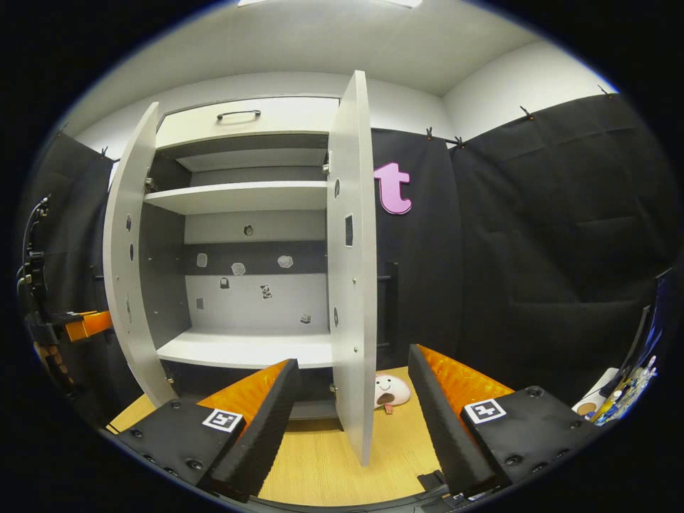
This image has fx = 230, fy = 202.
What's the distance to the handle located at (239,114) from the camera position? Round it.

Around 17in.

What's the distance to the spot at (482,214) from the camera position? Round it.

Around 38in.

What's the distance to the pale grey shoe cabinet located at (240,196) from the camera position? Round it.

Around 20in.

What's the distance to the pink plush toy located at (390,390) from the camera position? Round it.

Around 25in.

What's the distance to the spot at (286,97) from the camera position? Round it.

Around 18in.

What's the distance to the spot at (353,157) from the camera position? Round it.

Around 10in.

